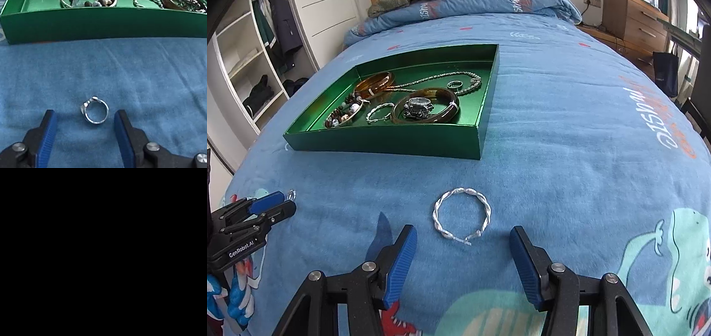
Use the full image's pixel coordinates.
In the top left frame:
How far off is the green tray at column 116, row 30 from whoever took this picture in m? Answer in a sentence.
The green tray at column 116, row 30 sits about 0.157m away.

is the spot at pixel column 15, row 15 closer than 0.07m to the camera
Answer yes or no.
No

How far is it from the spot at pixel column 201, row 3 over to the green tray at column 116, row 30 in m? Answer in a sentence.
I'd say 0.163m.

